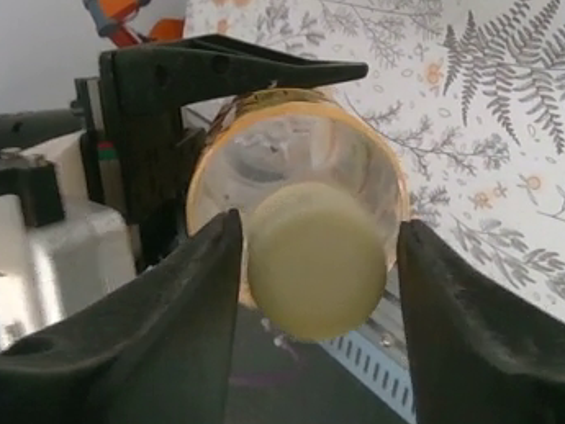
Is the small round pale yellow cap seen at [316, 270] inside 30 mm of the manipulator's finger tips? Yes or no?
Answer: yes
